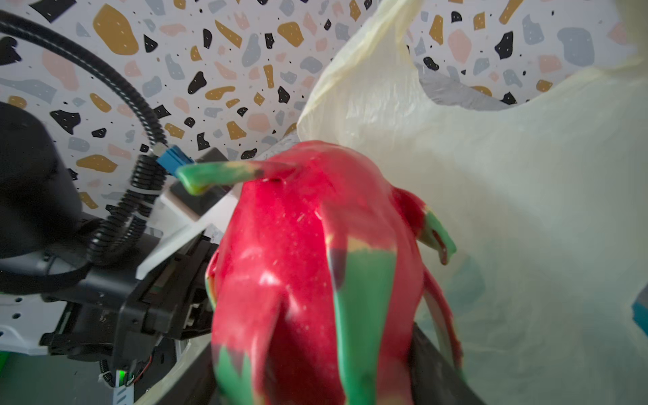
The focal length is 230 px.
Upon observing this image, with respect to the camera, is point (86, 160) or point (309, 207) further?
point (86, 160)

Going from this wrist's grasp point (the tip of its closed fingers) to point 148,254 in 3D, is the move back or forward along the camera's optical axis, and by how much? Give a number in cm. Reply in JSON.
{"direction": "forward", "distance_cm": 6.8}

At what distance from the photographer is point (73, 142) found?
44.9 centimetres

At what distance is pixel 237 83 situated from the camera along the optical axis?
0.52 m

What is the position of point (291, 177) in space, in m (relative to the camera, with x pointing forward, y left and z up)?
(0.073, 0.009, 0.007)

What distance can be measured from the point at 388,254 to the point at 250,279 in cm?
4.0

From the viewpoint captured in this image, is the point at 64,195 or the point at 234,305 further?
the point at 64,195

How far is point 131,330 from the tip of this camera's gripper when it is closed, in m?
0.12

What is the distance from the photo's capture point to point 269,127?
0.62 m

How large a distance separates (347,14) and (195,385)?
67.1 cm

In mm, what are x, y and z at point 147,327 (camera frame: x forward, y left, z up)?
(142, 108, -75)

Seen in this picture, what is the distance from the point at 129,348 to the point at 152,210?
0.08m

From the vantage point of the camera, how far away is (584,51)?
323 millimetres

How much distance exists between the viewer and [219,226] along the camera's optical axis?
0.15 m

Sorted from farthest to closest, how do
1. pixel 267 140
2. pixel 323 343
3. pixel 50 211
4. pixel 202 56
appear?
pixel 267 140 > pixel 202 56 > pixel 50 211 > pixel 323 343

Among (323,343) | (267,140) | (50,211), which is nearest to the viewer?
(323,343)

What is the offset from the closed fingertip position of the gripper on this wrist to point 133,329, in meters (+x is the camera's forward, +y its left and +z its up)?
(0.044, 0.113, -0.024)

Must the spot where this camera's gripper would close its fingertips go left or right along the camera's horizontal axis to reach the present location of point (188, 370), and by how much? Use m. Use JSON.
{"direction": "left", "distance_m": 0.038}

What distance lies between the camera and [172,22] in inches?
16.27

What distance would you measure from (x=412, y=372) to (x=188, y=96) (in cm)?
58.6

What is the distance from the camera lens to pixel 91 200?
52.6 cm

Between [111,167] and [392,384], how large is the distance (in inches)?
26.18

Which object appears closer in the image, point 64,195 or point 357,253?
point 357,253

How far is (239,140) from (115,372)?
1.641 ft

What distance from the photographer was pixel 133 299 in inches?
5.38

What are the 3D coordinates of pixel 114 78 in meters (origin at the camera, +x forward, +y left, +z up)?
(0.132, 0.120, 0.067)

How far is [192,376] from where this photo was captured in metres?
0.06
